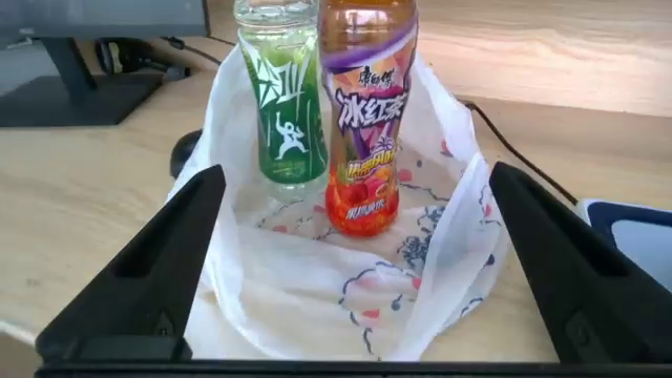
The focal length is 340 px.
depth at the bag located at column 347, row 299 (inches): 10
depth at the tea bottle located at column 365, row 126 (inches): 10
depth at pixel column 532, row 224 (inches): 4
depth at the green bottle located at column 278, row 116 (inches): 12
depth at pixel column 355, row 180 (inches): 11
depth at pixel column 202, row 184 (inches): 4
